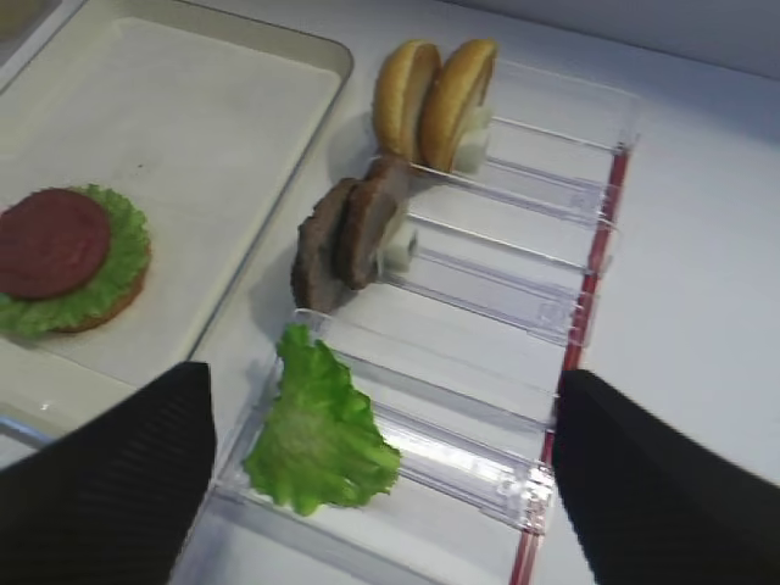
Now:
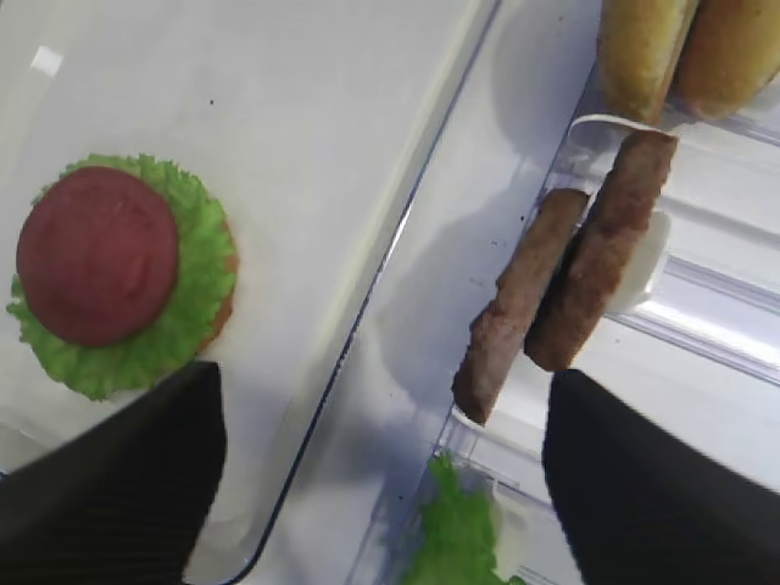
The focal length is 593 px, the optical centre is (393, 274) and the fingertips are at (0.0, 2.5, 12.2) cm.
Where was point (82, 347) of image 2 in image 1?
[26, 302]
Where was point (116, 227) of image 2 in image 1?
[65, 225]
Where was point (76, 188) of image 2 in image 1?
[39, 200]
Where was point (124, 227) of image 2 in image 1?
[72, 225]
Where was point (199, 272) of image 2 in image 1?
[123, 255]
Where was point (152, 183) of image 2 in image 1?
[95, 200]
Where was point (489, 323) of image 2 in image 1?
[308, 222]
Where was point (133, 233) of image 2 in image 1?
[77, 229]
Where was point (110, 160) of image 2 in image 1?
[65, 188]
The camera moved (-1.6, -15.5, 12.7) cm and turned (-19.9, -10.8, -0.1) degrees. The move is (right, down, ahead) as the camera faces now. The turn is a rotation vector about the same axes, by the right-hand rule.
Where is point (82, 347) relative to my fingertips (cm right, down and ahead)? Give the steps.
In image 1: (26, 302)
Lens distortion: small
Without the rotation = (26, 302) rotated by (19.9, 10.8, 0.1) degrees = (155, 97)
Parallax in y = 97 − 347 = -250 px
Pixels from centre = 97 − 274 = -177 px
Depth = (focal length × move down − pixels from centre × move ahead) ÷ parallax = (593 × (-15.5) − (-177) × 12.7) ÷ (-250) = (-9191.5 − (-2247.9)) ÷ (-250) = -6943.6 ÷ (-250) = 27.8 cm
Right of the camera ≈ -14.4 cm
Down from the camera ≈ 3.4 cm
Offset = (right, down, depth) − fingertips = (-14.4, 3.4, 27.8) − (0.0, 2.5, 12.2) = (-14.4, 0.9, 15.6) cm
Between the fingers? no
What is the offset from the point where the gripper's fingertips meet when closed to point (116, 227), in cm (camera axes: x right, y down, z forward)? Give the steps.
In image 1: (65, 225)
Lens distortion: small
Without the rotation = (65, 225) rotated by (19.9, 10.8, 0.1) degrees = (178, 15)
Parallax in y = 15 − 227 = -212 px
Pixels from centre = 15 − 274 = -259 px
Depth = (focal length × move down − pixels from centre × move ahead) ÷ parallax = (593 × (-15.5) − (-259) × 12.7) ÷ (-212) = (-9191.5 − (-3289.3)) ÷ (-212) = -5902.2 ÷ (-212) = 27.8 cm
Right of the camera = (x − centre x) × depth ÷ focal length = (116 − 393) × 27.8 ÷ 593 = -13.0 cm
Down from the camera = (y − centre y) × depth ÷ focal length = (227 − 274) × 27.8 ÷ 593 = -2.2 cm
Offset = (right, down, depth) − fingertips = (-13.0, -2.2, 27.8) − (0.0, 2.5, 12.2) = (-13.0, -4.7, 15.6) cm
Between the fingers? no
